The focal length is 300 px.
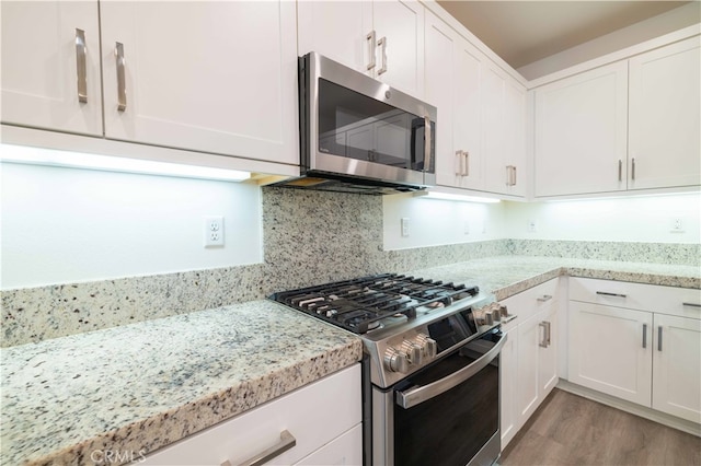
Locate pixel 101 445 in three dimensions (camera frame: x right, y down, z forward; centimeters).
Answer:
(-36, 31, 44)

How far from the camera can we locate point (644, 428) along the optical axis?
1731mm

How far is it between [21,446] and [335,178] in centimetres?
91

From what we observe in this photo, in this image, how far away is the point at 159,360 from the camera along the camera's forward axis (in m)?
0.68

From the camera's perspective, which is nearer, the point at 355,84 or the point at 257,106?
the point at 257,106

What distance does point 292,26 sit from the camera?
963 millimetres

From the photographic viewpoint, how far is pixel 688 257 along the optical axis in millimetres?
1941

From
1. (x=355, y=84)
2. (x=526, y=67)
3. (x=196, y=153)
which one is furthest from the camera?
(x=526, y=67)

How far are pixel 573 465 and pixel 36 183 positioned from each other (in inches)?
94.8

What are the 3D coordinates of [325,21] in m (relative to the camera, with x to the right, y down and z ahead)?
(-0.08, -0.73, 1.04)

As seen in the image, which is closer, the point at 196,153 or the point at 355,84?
the point at 196,153

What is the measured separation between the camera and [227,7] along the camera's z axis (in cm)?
83

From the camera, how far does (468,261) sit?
2273 mm

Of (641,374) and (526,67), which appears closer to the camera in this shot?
(641,374)

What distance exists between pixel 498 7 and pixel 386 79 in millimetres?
1392

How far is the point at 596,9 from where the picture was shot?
202 cm

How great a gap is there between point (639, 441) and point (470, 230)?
4.92 feet

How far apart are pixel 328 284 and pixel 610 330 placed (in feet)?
5.95

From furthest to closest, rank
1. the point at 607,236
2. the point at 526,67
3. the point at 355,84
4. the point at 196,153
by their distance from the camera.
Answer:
the point at 526,67 > the point at 607,236 > the point at 355,84 > the point at 196,153

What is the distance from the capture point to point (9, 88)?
0.57m

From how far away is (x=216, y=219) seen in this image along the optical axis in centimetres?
111

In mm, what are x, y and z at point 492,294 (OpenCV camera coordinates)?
(606, 264, 1292)

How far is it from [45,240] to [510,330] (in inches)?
69.7
